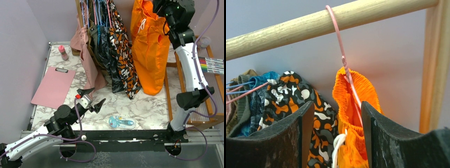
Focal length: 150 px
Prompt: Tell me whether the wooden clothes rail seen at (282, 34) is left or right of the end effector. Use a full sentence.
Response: With respect to the fingers, the wooden clothes rail seen at (282, 34) is located on the left.

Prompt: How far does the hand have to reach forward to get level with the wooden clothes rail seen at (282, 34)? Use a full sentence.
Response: Measured along the approach axis, the fingertips are short of the wooden clothes rail seen at (282, 34) by 9.0 centimetres.

